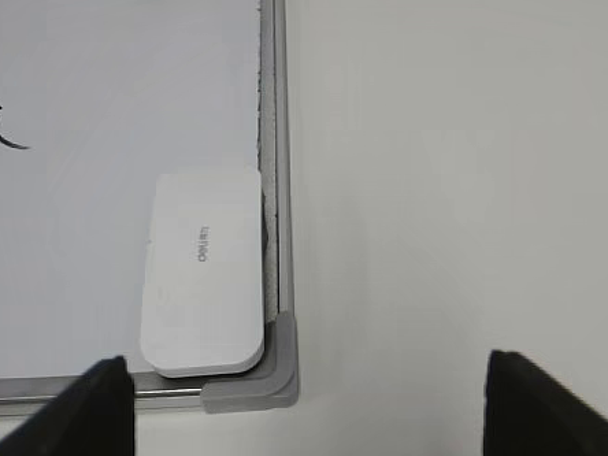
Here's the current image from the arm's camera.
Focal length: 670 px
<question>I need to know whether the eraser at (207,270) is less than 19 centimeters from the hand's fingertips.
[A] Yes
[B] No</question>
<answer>[B] No</answer>
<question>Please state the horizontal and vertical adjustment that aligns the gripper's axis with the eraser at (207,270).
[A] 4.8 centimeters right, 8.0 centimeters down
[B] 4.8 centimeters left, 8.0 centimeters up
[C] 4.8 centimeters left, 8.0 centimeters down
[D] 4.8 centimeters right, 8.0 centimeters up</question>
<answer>[C] 4.8 centimeters left, 8.0 centimeters down</answer>
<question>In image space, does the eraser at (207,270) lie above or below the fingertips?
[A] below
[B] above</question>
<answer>[B] above</answer>
